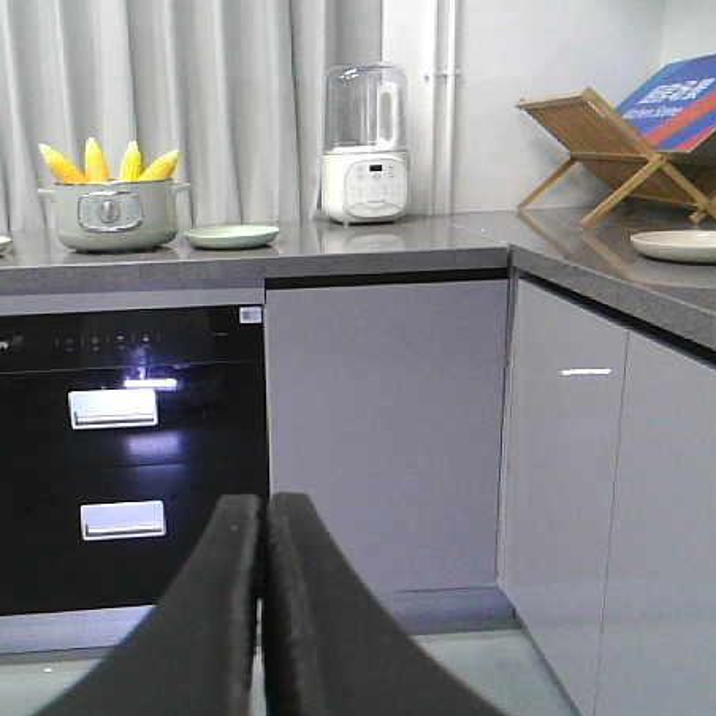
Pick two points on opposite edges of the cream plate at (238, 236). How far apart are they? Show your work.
Real size ≈ 17.7 cm
Endpoints: (186, 236), (274, 236)
Apparent size = 274 − 186 = 88 px
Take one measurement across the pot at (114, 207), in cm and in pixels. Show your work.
Real size ≈ 12.4 cm
Endpoints: (113, 183), (116, 249)
Apparent size = √((116 − 113)² + (249 − 183)²) = 66 px
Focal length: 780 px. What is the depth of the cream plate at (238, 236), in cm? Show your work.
Depth = focal length × real size / apparent size = 780 × 17.7 / 88 = 156.9 cm
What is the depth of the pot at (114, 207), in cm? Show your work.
Depth = focal length × real size / apparent size = 780 × 12.4 / 66 = 146.5 cm
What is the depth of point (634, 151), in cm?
160.1
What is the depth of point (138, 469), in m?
1.54
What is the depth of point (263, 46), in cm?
193.9
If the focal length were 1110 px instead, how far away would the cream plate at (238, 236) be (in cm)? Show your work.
Depth = focal length × real size / apparent size = 1110 × 17.7 / 88 = 223.3 cm
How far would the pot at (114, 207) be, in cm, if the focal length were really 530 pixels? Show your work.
Depth = focal length × real size / apparent size = 530 × 12.4 / 66 = 99.6 cm
